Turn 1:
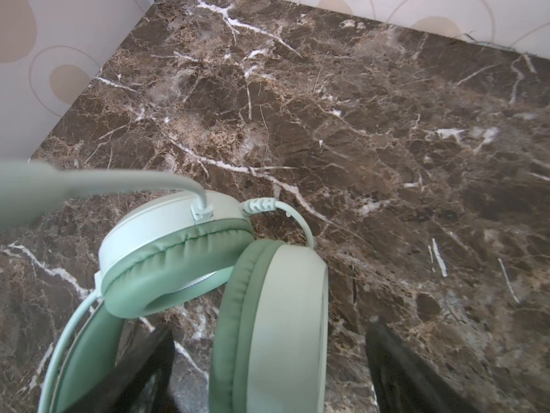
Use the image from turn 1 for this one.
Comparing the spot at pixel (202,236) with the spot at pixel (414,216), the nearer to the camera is the spot at pixel (202,236).
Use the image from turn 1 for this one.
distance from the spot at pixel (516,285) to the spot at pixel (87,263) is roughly 37 centimeters
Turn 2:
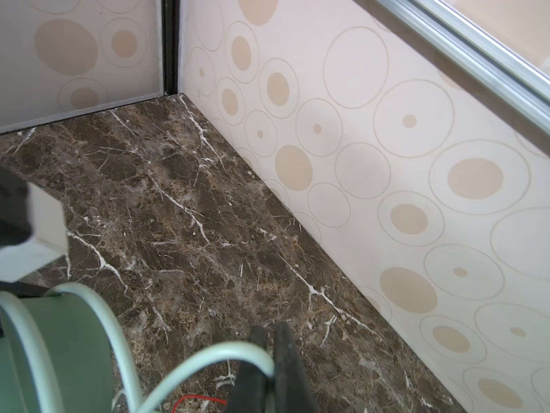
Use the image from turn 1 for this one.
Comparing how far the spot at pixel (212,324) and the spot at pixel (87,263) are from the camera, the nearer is the spot at pixel (212,324).
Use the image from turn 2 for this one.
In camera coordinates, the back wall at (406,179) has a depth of 38 centimeters.
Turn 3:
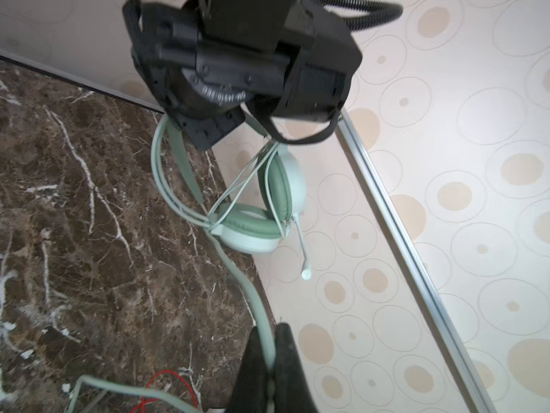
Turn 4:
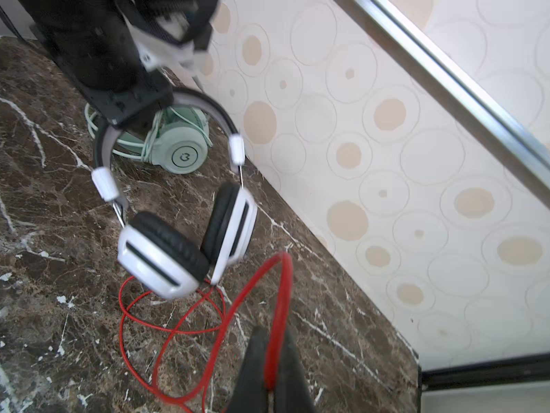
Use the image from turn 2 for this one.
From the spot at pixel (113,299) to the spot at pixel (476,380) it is 68 centimeters.
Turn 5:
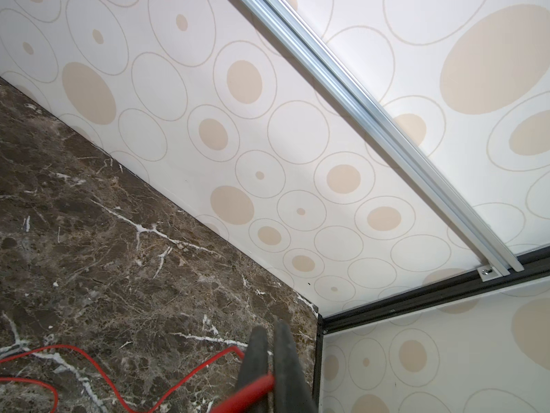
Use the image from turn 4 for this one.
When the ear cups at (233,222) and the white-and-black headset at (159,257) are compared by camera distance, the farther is the ear cups.
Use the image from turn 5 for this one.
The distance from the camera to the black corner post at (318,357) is 61 centimeters.
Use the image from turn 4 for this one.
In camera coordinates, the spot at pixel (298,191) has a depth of 64 centimeters.
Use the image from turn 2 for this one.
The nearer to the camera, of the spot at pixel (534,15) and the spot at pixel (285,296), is the spot at pixel (534,15).
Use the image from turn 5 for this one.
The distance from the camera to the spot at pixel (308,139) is 39 centimeters.
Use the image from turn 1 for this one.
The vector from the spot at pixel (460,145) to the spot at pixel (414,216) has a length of 7 centimeters.
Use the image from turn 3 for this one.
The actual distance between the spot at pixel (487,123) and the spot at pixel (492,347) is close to 43 centimeters.
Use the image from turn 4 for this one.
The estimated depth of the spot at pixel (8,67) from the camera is 41 centimeters.
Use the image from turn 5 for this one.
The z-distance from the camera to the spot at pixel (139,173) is 52 centimeters.
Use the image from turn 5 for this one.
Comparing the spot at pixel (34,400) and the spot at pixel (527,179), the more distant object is the spot at pixel (527,179).
